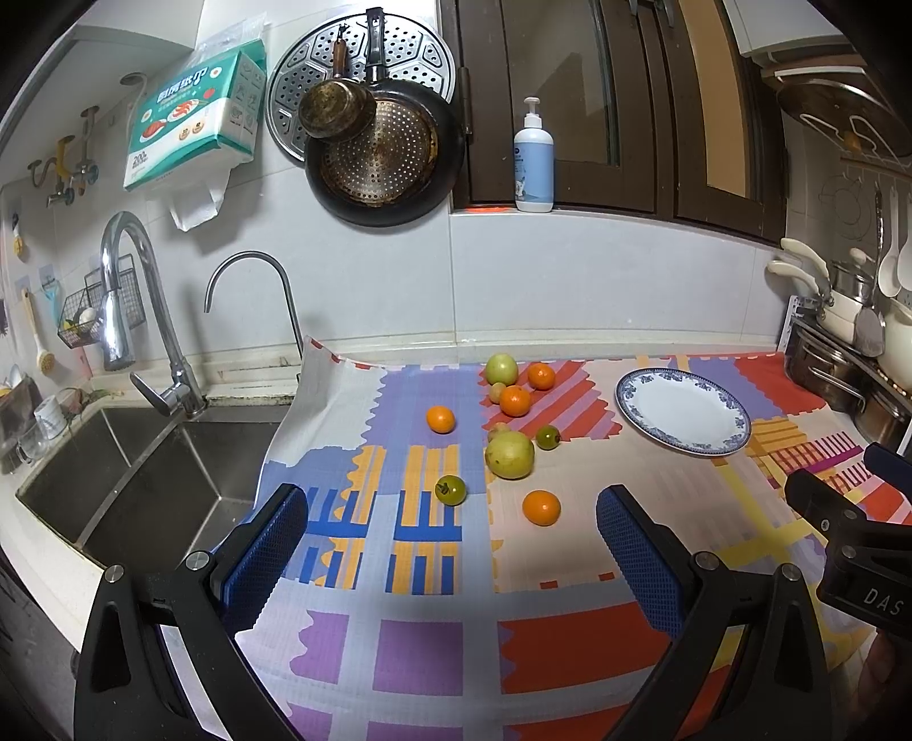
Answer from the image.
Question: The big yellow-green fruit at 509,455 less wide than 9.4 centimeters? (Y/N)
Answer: Y

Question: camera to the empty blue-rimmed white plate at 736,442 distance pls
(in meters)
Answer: 0.34 meters

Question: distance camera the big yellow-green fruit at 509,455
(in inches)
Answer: 13 inches

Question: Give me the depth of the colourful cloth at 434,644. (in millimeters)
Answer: 200 millimeters

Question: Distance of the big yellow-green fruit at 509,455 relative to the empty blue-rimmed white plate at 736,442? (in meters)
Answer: 0.31 meters

